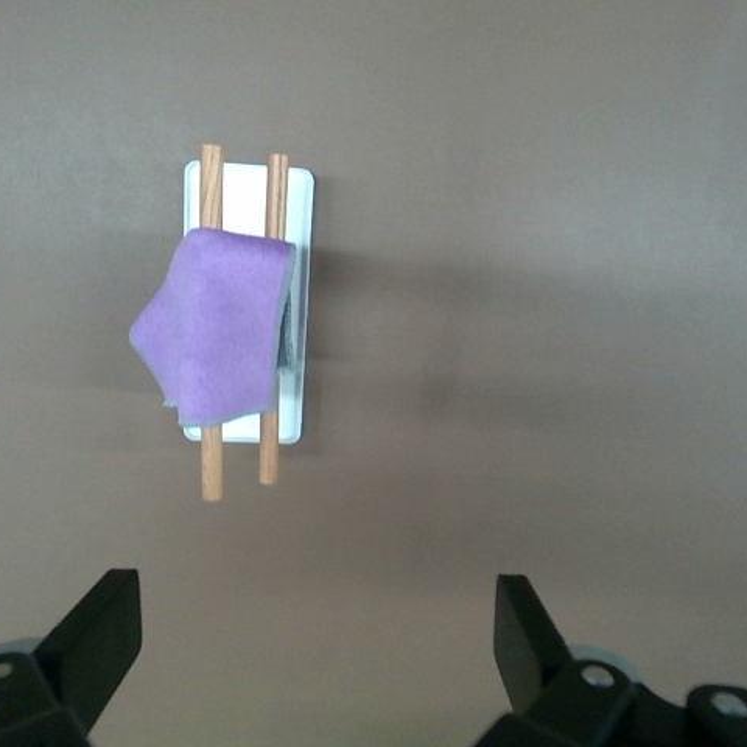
- camera view, up or down, to get the fingers pointed at the towel at <215, 335>
Tell me briefly.
- I'd say up.
- How far in front of the tool tip does the towel at <215, 335> sit along the gripper's axis, ignoring sideways offset? Tell me briefly.
- 9.3 inches forward.
- The gripper needs to line up with the towel at <215, 335>; what side-to-side move does that take? Tell me briefly.
- It comes to 3.3 inches left.
